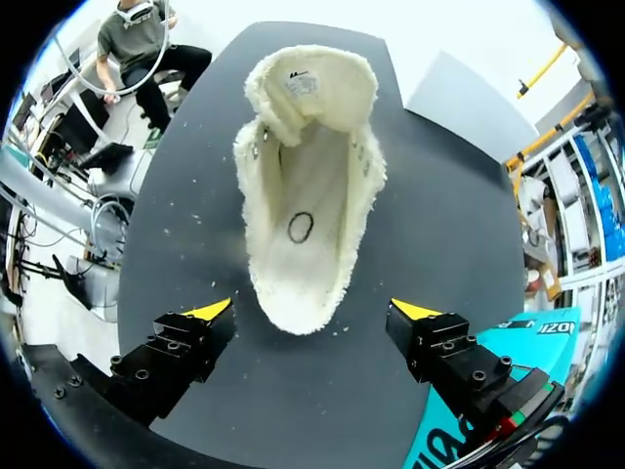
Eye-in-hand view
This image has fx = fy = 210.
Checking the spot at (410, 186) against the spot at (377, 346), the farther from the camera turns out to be the spot at (410, 186).
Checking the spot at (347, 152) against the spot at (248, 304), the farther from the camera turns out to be the spot at (347, 152).
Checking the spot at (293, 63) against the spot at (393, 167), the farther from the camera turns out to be the spot at (393, 167).
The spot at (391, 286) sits 20.2 centimeters from the camera.
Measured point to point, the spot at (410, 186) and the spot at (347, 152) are 9.2 centimeters apart.
